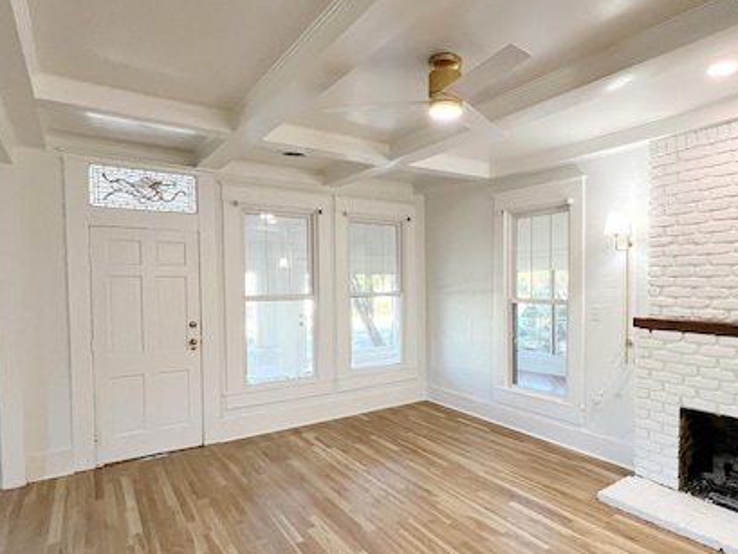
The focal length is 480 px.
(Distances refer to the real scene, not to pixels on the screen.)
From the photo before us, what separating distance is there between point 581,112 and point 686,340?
67.9 inches

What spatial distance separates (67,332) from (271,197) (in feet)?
6.73

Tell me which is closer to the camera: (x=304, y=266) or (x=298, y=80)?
(x=298, y=80)

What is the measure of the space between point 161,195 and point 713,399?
15.3ft

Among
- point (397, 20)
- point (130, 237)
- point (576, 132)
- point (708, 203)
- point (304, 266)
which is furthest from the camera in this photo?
point (304, 266)

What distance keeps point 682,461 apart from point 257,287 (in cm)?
406

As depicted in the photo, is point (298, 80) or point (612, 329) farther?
point (612, 329)

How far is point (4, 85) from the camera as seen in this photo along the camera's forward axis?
2793mm

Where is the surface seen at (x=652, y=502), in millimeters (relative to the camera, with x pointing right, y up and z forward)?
(1876, -1495, 2814)

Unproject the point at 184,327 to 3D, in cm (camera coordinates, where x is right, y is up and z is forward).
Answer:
(-160, -48, 462)

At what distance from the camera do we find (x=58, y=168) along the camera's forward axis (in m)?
4.24

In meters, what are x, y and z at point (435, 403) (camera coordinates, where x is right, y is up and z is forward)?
(0.86, -1.57, 5.72)

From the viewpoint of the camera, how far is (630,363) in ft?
11.5

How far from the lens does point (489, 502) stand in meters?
3.09

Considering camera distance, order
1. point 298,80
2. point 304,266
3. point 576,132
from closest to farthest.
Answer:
point 298,80 < point 576,132 < point 304,266

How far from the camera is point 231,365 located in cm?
483

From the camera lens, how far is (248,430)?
15.9 feet

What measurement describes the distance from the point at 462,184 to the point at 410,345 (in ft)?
6.69

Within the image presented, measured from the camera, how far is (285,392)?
507 cm

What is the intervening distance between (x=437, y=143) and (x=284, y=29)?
150 cm

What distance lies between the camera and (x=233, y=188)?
485cm

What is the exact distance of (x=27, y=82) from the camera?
2.68 meters

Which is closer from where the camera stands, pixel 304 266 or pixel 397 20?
pixel 397 20
